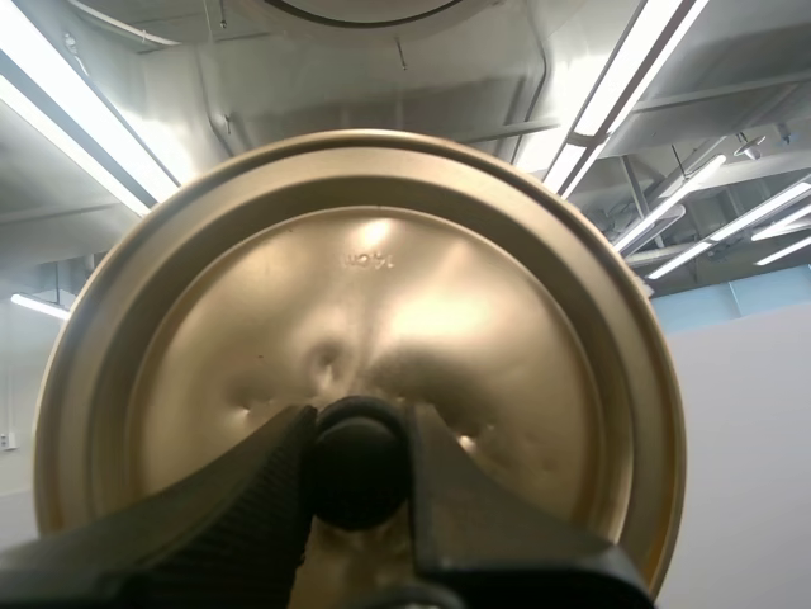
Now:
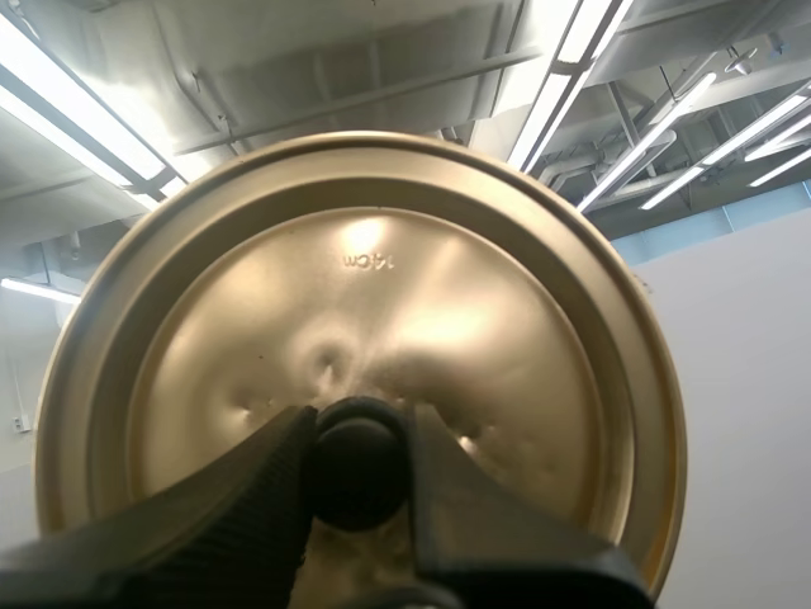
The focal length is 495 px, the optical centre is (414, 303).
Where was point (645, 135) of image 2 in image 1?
[655, 207]
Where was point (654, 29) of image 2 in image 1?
[668, 111]
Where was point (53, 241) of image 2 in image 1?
[68, 262]
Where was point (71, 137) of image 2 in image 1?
[102, 166]
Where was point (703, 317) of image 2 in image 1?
[710, 399]
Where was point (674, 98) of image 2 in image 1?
[685, 175]
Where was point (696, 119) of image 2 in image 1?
[705, 196]
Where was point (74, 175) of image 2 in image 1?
[98, 202]
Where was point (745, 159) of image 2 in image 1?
[752, 238]
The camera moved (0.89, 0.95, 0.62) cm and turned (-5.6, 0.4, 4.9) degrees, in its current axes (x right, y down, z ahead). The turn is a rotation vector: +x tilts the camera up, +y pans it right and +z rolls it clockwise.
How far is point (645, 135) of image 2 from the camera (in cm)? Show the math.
Same point in image 1: (655, 207)
Lens distortion: small
With the camera's turn undone = (655, 207) rotated by (5.6, -0.4, -4.9) degrees = (646, 135)
Disparity in x = 646 - 645 = 1 px, too small to triangulate
Estimated depth ≈ 347.4 cm
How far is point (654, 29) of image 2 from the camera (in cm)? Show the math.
Same point in image 1: (668, 111)
Lens distortion: small
With the camera's turn undone = (668, 111) rotated by (5.6, -0.4, -4.9) degrees = (655, 32)
Disparity in y = 32 - 29 = 3 px, too small to triangulate
Estimated depth ≈ 221.3 cm
